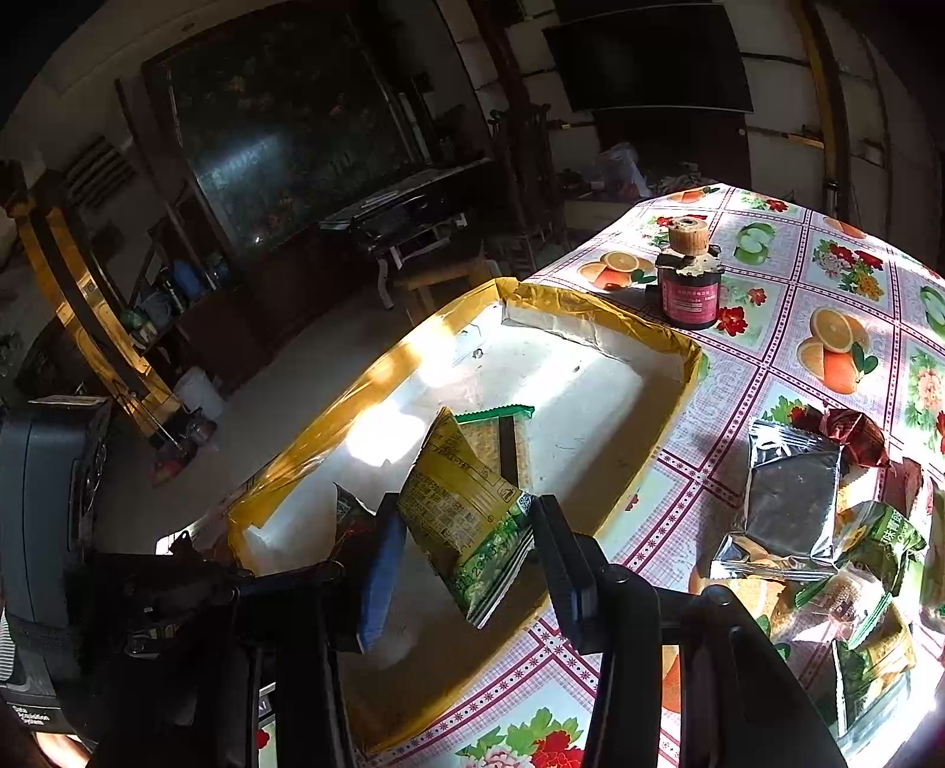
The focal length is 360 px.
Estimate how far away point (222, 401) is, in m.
2.268
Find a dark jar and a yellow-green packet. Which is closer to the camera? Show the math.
Dark jar: pixel (690, 284), depth ≈ 23.3 cm
Yellow-green packet: pixel (467, 508), depth ≈ 10.7 cm
Depths: 10.7 < 23.3
Closer to the camera: yellow-green packet
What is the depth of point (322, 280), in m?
2.593
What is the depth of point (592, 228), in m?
2.046
